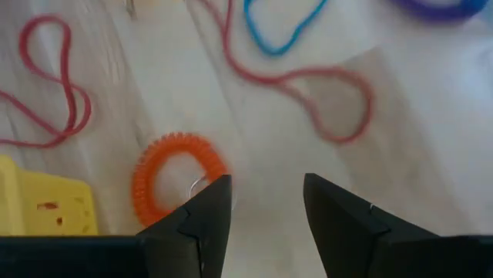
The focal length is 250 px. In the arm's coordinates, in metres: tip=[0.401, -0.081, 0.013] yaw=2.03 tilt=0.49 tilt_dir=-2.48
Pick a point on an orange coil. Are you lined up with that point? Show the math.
Orange coil: at (179, 143)
Going straight down, the gripper lands at: (272, 183)
Error right in the image ≈ -0.049 m
Error up in the image ≈ 0.022 m
Image right, in the arm's axes = (cos(yaw), sin(yaw)) = (cos(2.03), sin(2.03)) = (-0.443, 0.896)
Image up, in the arm's axes = (-sin(yaw), cos(yaw)) = (-0.896, -0.443)
Move = error right × image right + error up × image up = -0.049 × (-0.443, 0.896) + 0.022 × (-0.896, -0.443) = (0.002, -0.054) m
New position = tip + move = (0.401, -0.081) + (0.002, -0.054) = (0.403, -0.135) m
Distance to move = √(0.002² + (-0.054)²) = 0.054 m
Lined up (within 0.02 m)? 0.054 ≥ 0.02, so no
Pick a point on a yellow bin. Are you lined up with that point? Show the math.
Yellow bin: at (47, 205)
Going straight down, the gripper lands at: (272, 183)
Error right in the image ≈ -0.087 m
Error up in the image ≈ -0.007 m
Image right, in the arm's axes = (cos(yaw), sin(yaw)) = (cos(2.03), sin(2.03)) = (-0.443, 0.896)
Image up, in the arm's axes = (-sin(yaw), cos(yaw)) = (-0.896, -0.443)
Move = error right × image right + error up × image up = -0.087 × (-0.443, 0.896) + (-0.007) × (-0.896, -0.443) = (0.045, -0.075) m
New position = tip + move = (0.401, -0.081) + (0.045, -0.075) = (0.446, -0.156) m
Distance to move = √(0.045² + (-0.075)²) = 0.087 m
Lined up (within 0.02 m)? 0.087 ≥ 0.02, so no
